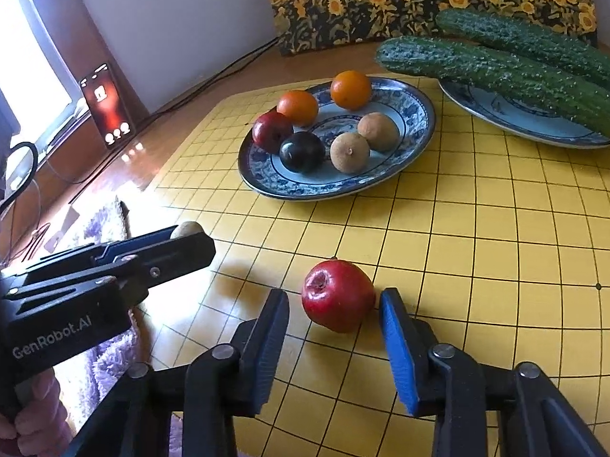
[request] To slide the yellow grid board at <499, 235> away from the centre of the photo, which side of it should I push, left or right?
[reply] left
[request] To centre the patterned oval plate at <399, 100> by trimming the frame, which side should I trim, left or right?
[reply] left
